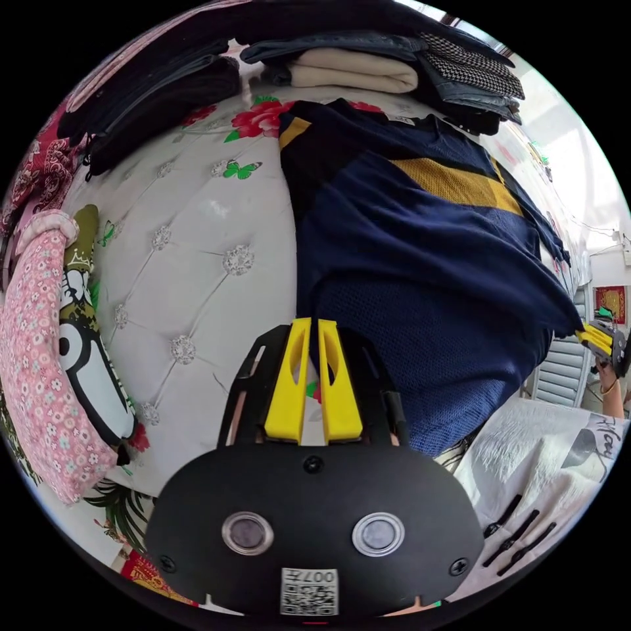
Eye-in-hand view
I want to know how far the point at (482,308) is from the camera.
0.20 m
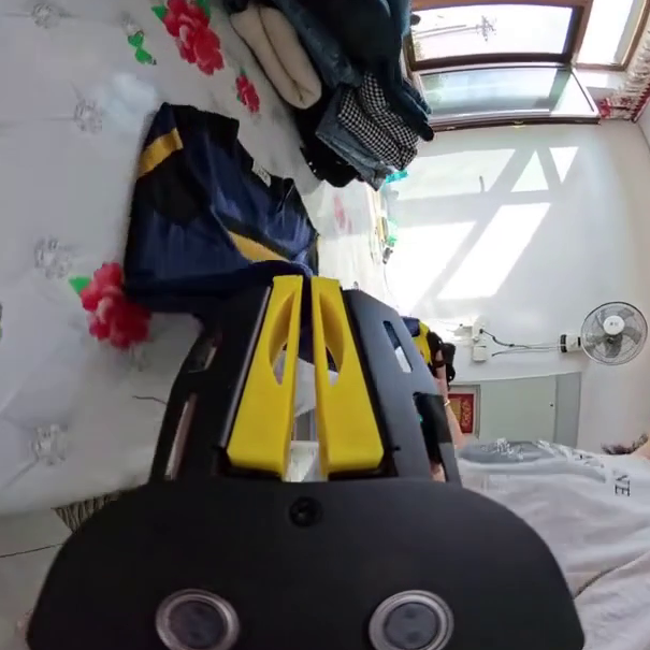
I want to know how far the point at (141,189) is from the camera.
0.26 m
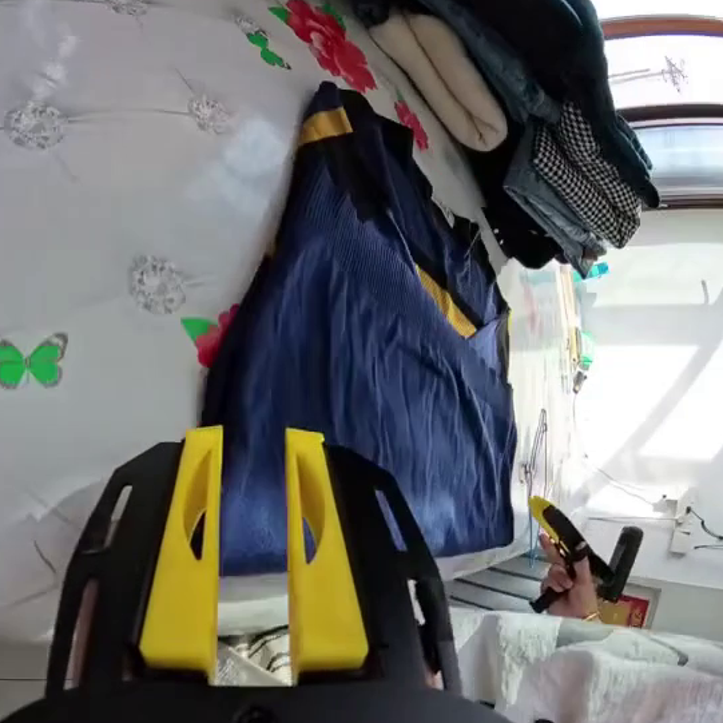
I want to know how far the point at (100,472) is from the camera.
0.14 m
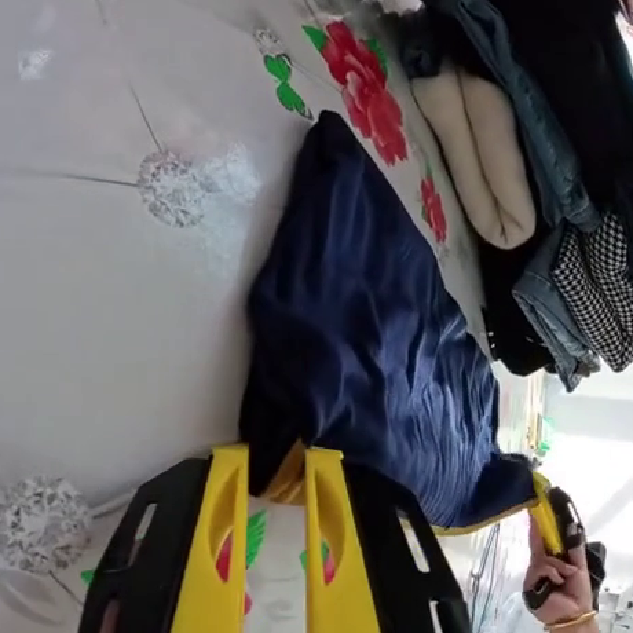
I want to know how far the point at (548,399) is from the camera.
2.06 m
